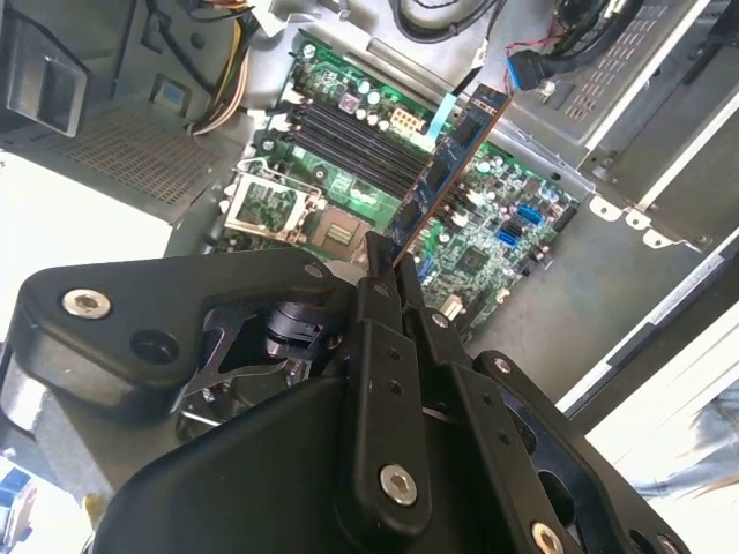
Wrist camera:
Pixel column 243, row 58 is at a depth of 12 in.
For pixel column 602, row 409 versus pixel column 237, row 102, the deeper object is pixel column 237, row 102.
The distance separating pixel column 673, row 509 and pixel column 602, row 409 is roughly 36 in.
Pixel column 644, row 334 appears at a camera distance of 9 in.
